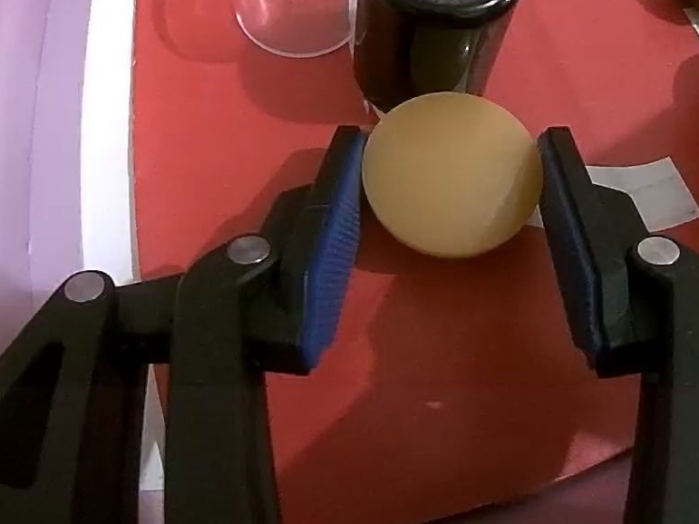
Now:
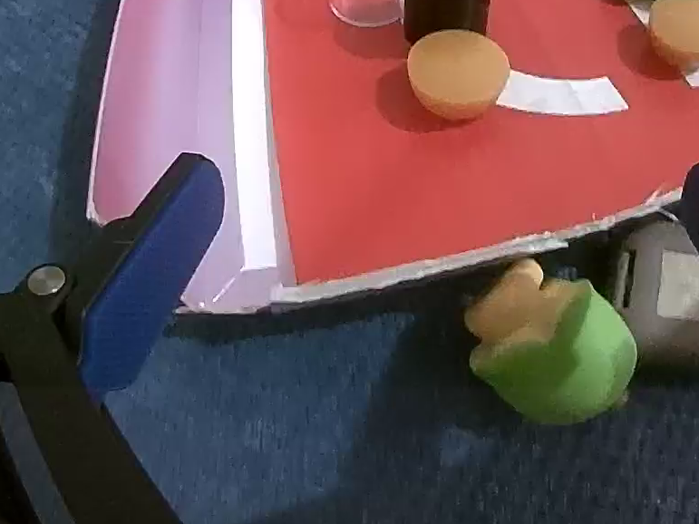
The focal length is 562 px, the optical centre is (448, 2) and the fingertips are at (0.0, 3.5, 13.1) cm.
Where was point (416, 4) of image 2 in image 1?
[380, 45]
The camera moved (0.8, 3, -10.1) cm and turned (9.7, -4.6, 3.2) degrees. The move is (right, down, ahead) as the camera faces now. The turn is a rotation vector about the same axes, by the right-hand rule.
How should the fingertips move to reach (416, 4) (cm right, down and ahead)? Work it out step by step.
Same point in image 1: (380, 45)
Lens distortion: small
With the camera's turn undone = (380, 45) rotated by (-9.7, 4.6, -3.2) degrees = (430, 145)
Disparity in y = 145 - 4 = 141 px
Pixels from centre = 145 - 2 = 143 px
Depth = (focal length * move down - pixels from centre * move ahead) / disparity = (562 * 3 - 143 * (-10.1)) / 141 = (1686 - (-1444.3)) / 141 = 3130.3 / 141 = 22.2 cm
Right of the camera = (x - centre x) * depth / focal length = (416 - 448) * 22.2 / 562 = -1.3 cm
Down from the camera = (y - centre y) * depth / focal length = (4 - 2) * 22.2 / 562 = 0.1 cm
From the fingertips = (right, down, depth) - fingertips = (-1.3, 0.1, 22.2) - (0.0, 3.5, 13.1) = (-1.3, -3.4, 9.1) cm
Would the fingertips close on that exact spot? no
